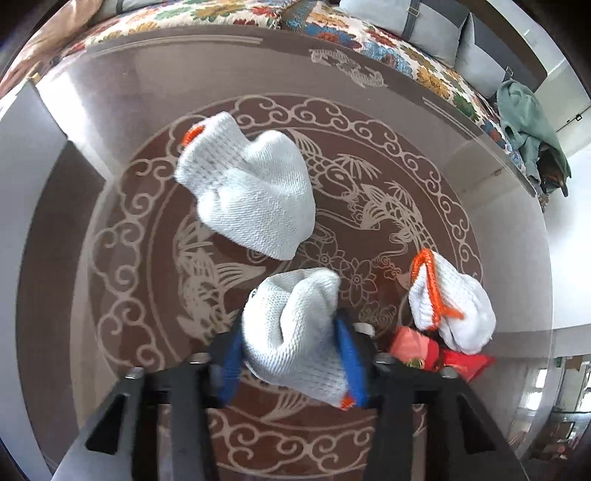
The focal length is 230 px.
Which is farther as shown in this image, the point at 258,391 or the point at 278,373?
the point at 258,391

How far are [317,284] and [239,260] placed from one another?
0.06 metres

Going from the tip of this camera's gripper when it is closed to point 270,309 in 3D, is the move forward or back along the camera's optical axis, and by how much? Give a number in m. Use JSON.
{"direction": "back", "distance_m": 0.035}

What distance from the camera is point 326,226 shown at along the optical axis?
0.16m

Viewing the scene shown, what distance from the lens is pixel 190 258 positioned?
13.5 centimetres

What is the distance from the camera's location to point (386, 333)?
15.0 cm

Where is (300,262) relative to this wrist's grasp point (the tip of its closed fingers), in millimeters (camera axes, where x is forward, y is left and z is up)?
(18, -7, 31)

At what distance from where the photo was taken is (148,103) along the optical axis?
0.15m

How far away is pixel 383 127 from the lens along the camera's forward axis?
0.20 m

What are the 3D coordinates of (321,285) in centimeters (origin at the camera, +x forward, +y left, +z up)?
(11.4, -1.6, -1.4)

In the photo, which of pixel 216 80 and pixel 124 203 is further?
pixel 216 80

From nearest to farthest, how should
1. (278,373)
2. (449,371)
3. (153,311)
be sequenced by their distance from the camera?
(449,371) < (278,373) < (153,311)

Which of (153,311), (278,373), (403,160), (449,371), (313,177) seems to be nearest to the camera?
(449,371)

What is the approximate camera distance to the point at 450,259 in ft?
0.59

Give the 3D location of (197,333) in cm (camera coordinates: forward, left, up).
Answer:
(12.6, 5.6, -4.7)

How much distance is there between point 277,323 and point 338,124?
0.19 meters

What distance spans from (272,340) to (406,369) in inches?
2.12

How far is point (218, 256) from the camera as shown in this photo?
5.47 inches

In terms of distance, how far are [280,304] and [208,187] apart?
69 mm

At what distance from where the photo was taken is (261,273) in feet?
0.47

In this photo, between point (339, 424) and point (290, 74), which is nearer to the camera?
point (339, 424)

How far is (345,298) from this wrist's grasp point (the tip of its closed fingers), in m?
0.04

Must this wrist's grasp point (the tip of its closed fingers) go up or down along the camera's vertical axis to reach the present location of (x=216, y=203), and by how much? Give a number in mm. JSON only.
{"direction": "up", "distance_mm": 62}

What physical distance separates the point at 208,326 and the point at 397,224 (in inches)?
6.35

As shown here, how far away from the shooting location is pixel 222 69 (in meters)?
0.18

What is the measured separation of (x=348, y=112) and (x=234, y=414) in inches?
10.94

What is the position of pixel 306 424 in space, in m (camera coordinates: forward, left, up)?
(0.125, -0.012, -0.115)
